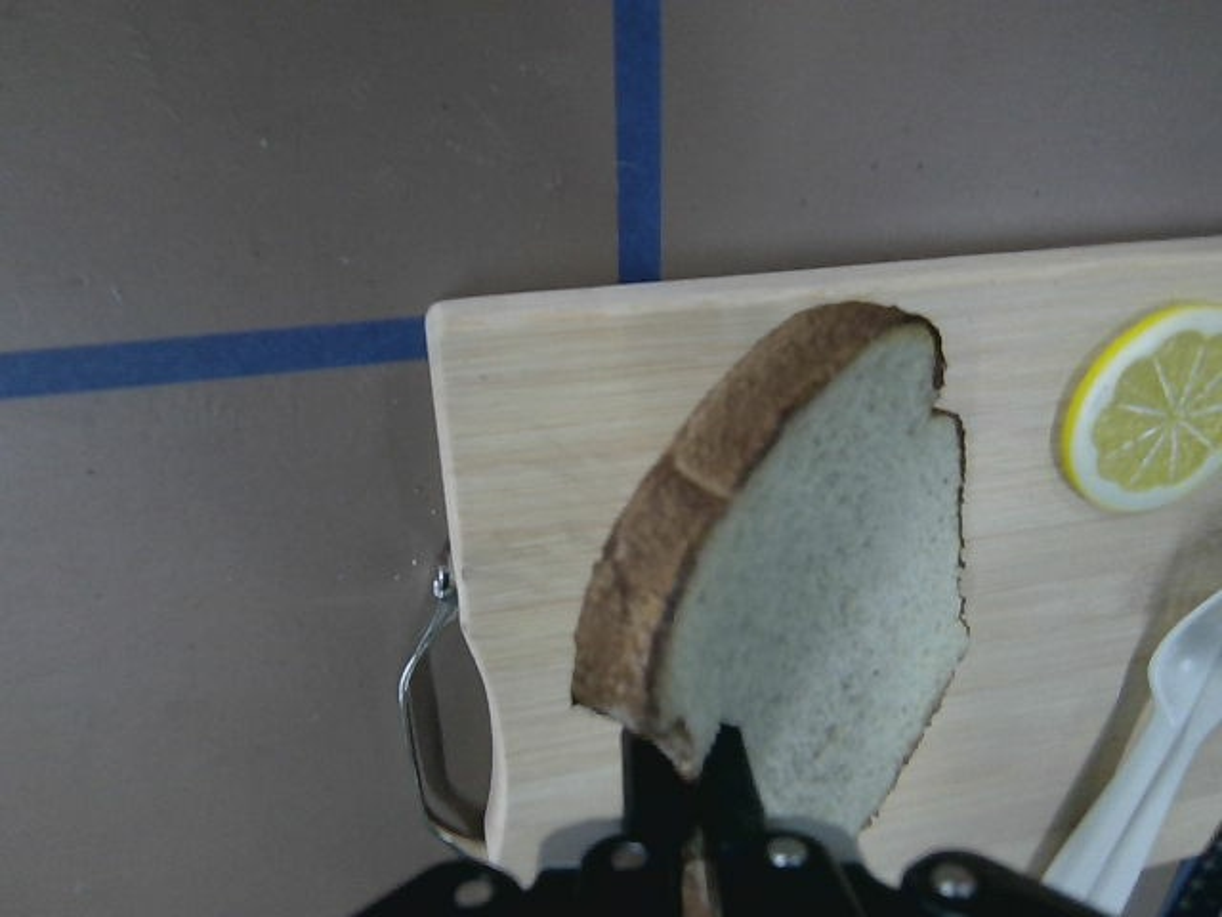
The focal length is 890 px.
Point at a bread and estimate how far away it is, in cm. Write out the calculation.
Position in the image: (774, 591)
Opposite edges: (697, 774), (923, 321)
Size in the image = √((923 − 697)² + (774 − 321)²) = 506 px
Real size ≈ 8.5 cm
Distance = focal length × real size / size in the image = 890 × 8.5 / 506 = 15.0 cm
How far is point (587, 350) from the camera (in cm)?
19.1
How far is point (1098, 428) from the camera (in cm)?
22.8
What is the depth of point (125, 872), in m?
0.244
